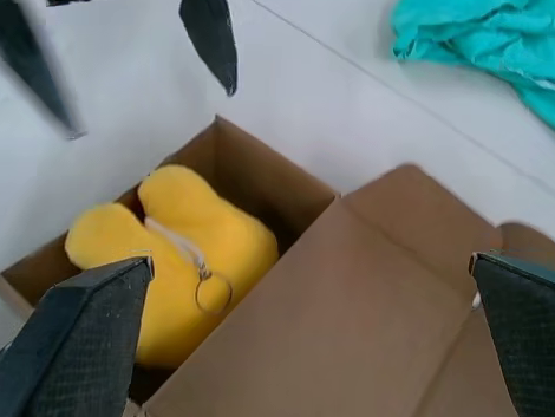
Distance from camera to the spot at column 252, row 176: does it exceed 50 cm?
a. No
b. Yes
Answer: a.
Please identify which of the spot at column 272, row 320 and the spot at column 539, row 132 is nearest the camera.
a. the spot at column 539, row 132
b. the spot at column 272, row 320
Answer: b.
Give me the range from the camera to the spot at column 389, row 255.
a. 22.5 cm
b. 36.3 cm
Answer: a.
The spot at column 272, row 320 is how far from the spot at column 424, row 200?
a. 10.3 cm
b. 5.9 cm
c. 3.3 cm
d. 18.2 cm
Answer: a.
How far does the spot at column 265, row 363 lie from the point of view of this shot?
a. 7.0 cm
b. 4.3 cm
c. 18.4 cm
d. 11.3 cm
Answer: c.
Measure the spot at column 539, row 132 to the spot at column 207, row 293, straight line.
a. 19.0 cm
b. 53.3 cm
c. 31.8 cm
Answer: c.
